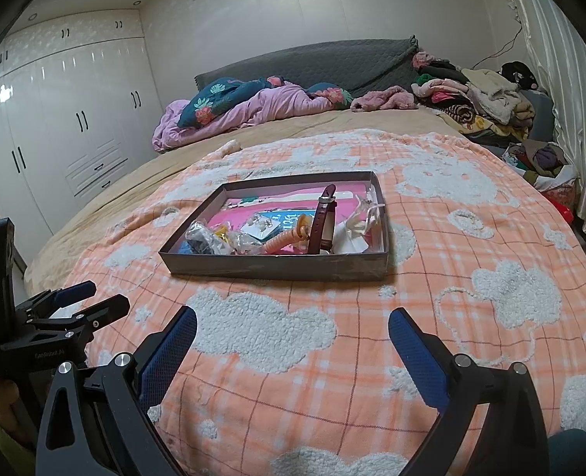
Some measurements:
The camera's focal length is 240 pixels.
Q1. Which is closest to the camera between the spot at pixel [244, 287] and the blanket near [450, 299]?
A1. the blanket near [450, 299]

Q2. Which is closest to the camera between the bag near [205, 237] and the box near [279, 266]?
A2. the box

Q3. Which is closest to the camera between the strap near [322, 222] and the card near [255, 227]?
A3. the strap

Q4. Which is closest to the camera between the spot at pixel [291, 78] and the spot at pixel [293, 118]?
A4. the spot at pixel [293, 118]

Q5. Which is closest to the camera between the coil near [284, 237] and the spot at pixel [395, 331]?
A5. the spot at pixel [395, 331]

